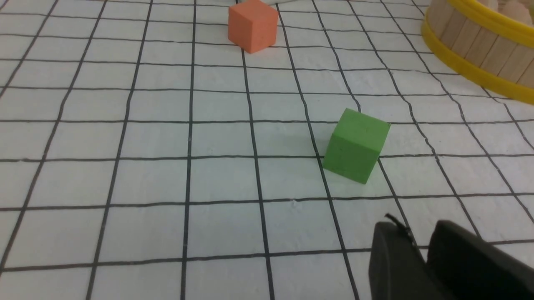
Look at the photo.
Relative to the camera, the green cube at 360,131 sits at a depth of 10.1 inches.
A gripper closing on the green cube at 360,131 needs an opening of about 1.3 inches.
